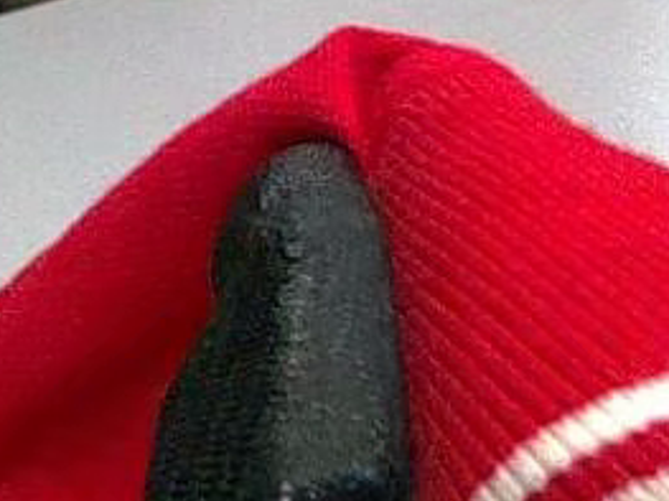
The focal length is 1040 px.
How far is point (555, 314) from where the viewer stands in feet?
0.203

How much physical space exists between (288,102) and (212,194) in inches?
0.45

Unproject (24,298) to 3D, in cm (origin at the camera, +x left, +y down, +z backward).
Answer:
(3.3, 0.5, -11.1)

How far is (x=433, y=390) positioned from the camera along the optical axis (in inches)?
2.51

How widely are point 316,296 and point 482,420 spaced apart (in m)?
0.013

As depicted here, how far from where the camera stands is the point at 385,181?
0.079m

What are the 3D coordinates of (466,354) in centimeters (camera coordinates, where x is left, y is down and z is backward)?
(-0.8, 0.6, -6.3)

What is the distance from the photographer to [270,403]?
0.201ft

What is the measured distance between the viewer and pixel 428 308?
0.219ft

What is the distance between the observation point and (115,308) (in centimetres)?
10.3

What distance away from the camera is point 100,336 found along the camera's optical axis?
0.104 meters

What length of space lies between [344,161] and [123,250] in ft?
0.097

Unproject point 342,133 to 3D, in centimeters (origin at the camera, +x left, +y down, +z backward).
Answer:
(-0.1, -1.0, -8.5)

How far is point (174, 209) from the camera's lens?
0.321 ft

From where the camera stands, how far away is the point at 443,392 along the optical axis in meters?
0.063

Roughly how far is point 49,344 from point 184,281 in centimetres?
1.9

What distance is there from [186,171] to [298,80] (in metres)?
0.014
